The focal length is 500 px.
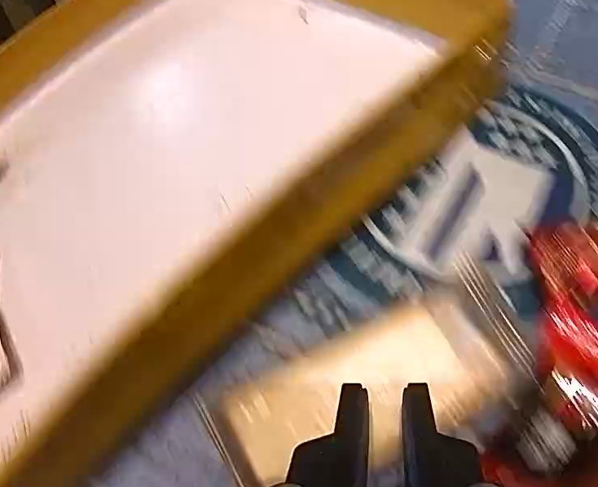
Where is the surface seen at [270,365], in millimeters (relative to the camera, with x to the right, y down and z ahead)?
(-9, 36, 147)

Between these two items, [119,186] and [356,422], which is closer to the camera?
[356,422]

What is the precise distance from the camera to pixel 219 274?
0.130 metres

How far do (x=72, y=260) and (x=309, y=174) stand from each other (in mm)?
110

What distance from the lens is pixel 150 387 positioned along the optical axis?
134 mm

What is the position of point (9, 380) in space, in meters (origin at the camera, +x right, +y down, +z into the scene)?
(-0.111, 0.048, 0.162)

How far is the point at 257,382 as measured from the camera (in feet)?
0.442

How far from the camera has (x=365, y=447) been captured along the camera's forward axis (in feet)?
0.305

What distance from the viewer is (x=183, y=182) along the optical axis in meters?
0.196

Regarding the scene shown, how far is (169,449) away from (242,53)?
18.5cm

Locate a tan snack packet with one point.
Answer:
(365, 371)

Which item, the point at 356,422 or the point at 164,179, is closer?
the point at 356,422

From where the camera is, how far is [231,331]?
15.2 centimetres

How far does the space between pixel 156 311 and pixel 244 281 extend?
0.096ft

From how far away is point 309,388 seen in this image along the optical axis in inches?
5.10

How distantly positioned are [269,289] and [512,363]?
7.4cm

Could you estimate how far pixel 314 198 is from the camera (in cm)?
14.2

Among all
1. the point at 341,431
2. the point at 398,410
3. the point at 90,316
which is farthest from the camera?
the point at 90,316
